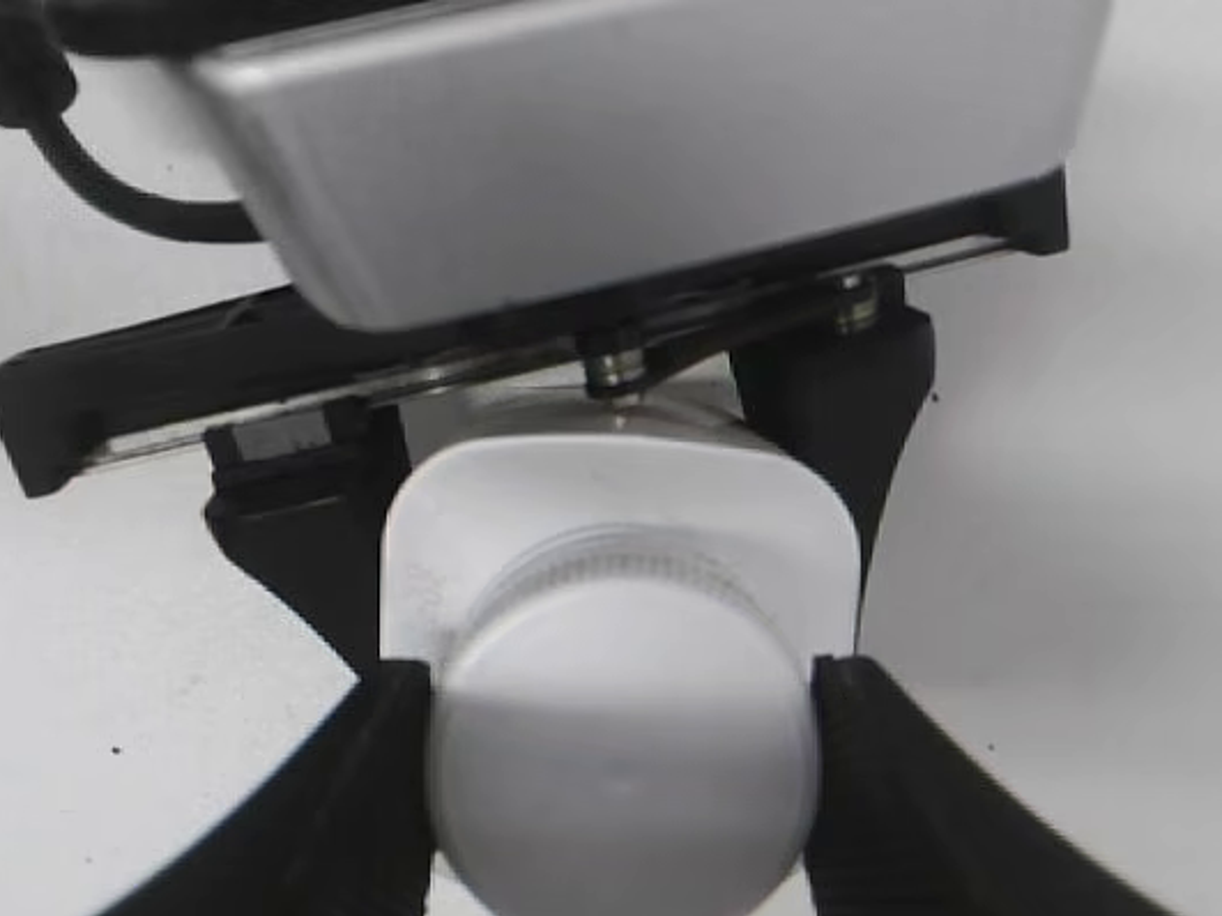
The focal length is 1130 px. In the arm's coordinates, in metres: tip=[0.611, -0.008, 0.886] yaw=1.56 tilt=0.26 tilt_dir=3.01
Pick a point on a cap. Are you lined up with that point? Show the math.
Cap: pixel (617, 781)
Going straight down, the gripper lands at: (624, 746)
Error right in the picture ≈ -0.001 m
Error up in the picture ≈ 0.003 m
Picture right, in the arm's axes = (cos(yaw), sin(yaw)) = (cos(1.56), sin(1.56)) = (0.011, 1.000)
Picture up, in the arm's axes = (-sin(yaw), cos(yaw)) = (-1.000, 0.011)
Move = error right × picture right + error up × picture up = -0.001 × (0.011, 1.000) + 0.003 × (-1.000, 0.011) = (-0.003, -0.001) m
Target = tip + move = (0.611, -0.008) + (-0.003, -0.001) = (0.608, -0.009) m
Distance to move = √((-0.003)² + (-0.001)²) = 0.003 m
Lined up (within 0.02 m)? 0.003 < 0.02, so yes
